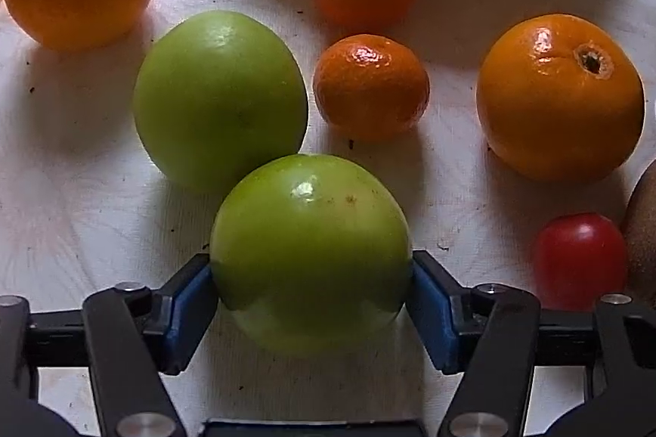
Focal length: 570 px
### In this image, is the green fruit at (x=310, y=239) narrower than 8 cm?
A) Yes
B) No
A) Yes

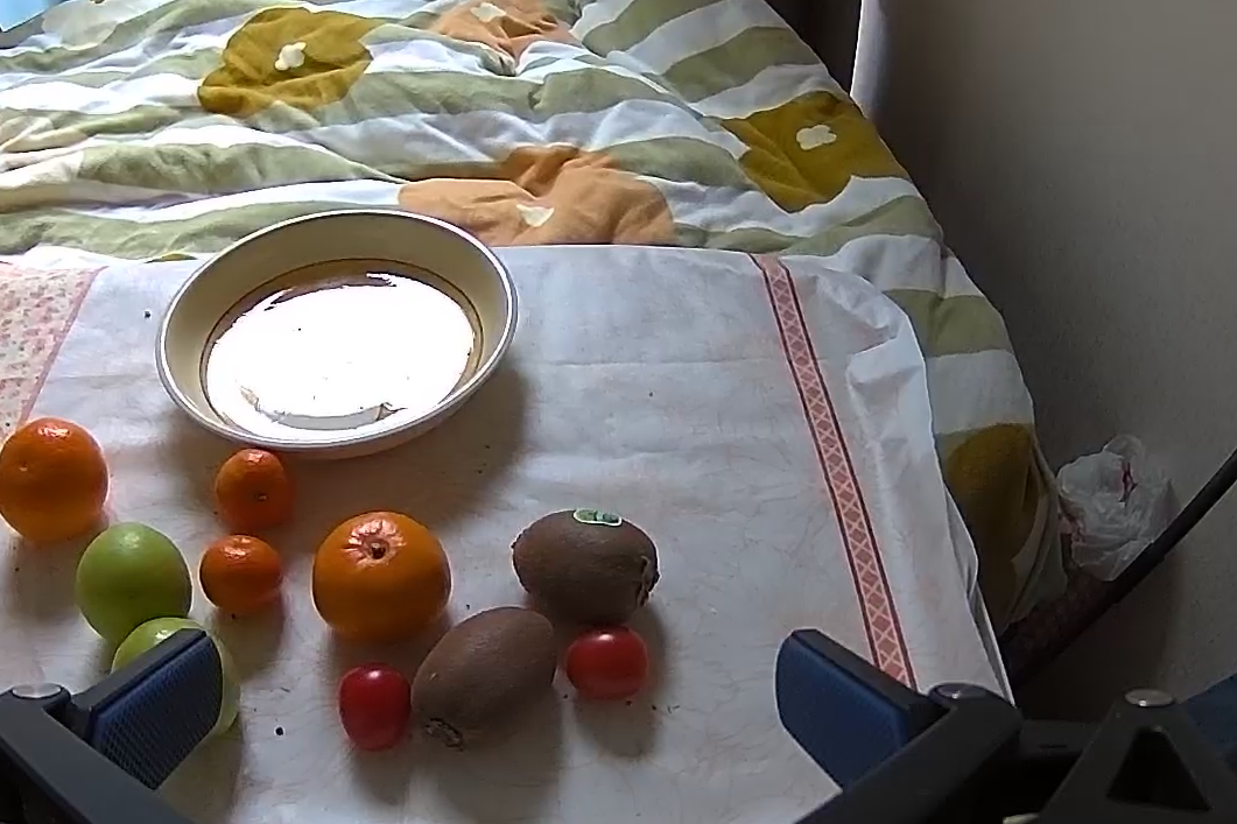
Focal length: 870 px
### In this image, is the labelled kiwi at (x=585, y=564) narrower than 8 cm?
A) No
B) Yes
B) Yes

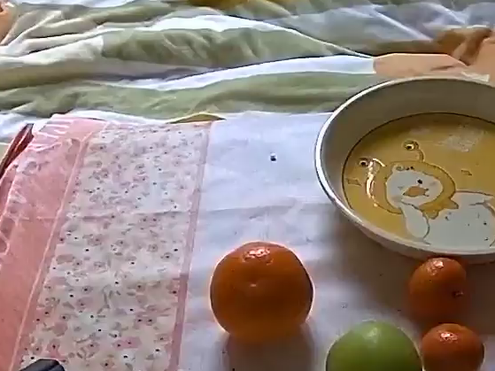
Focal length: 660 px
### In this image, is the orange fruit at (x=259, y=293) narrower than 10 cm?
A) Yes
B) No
A) Yes

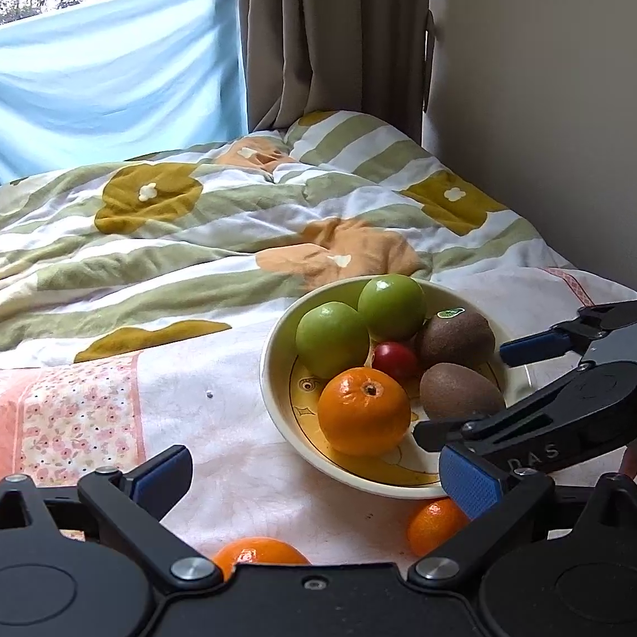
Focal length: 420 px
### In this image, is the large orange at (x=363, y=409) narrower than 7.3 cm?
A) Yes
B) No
A) Yes

